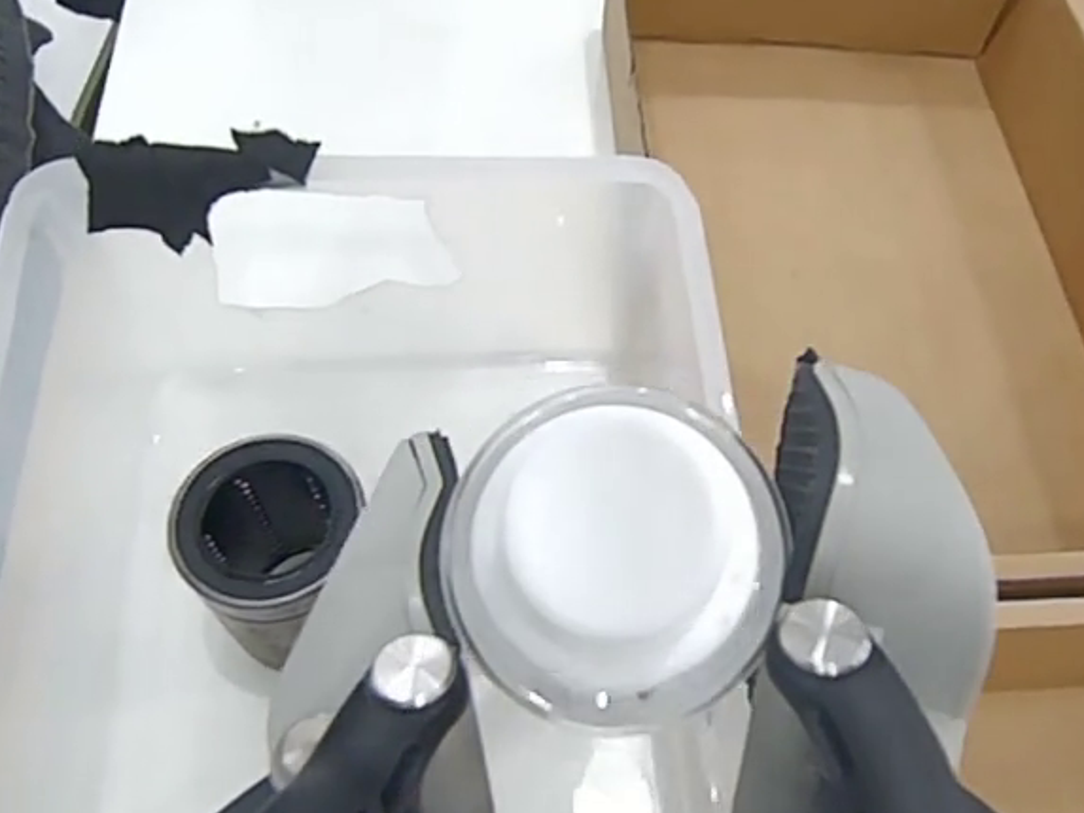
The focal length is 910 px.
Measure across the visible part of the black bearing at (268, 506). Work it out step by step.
Real size ≈ 5.2 cm
Opposite edges: (212, 611), (304, 439)
Size in pixels = √((304 - 212)² + (611 - 439)²) = 195 px
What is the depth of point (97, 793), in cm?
26.8
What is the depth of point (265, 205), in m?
0.275
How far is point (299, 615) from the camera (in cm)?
24.6
